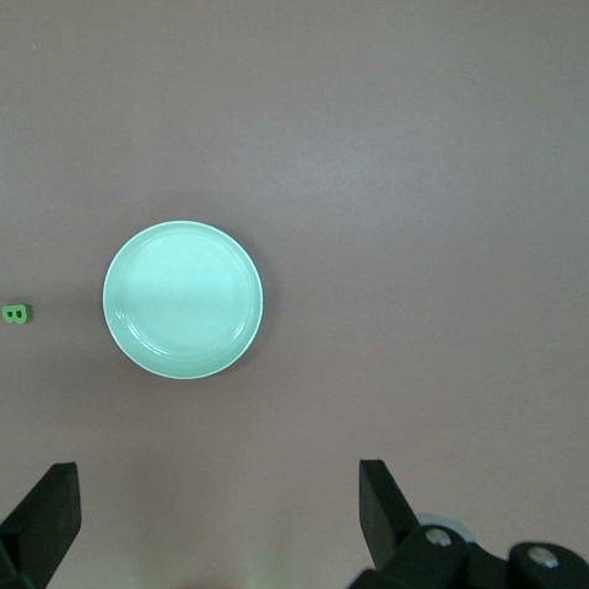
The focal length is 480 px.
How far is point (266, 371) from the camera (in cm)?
62.4
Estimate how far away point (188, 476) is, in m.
0.646
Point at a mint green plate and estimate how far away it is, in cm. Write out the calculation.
Location: (183, 300)
Edge pixels: (103, 300), (261, 300)
Size in the image = 261 - 103 = 158 px
Physical size: about 19.6 cm
Distance = focal length * physical size / size in the image = 480 * 19.6 / 158 = 59.5 cm
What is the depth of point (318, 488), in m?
0.647
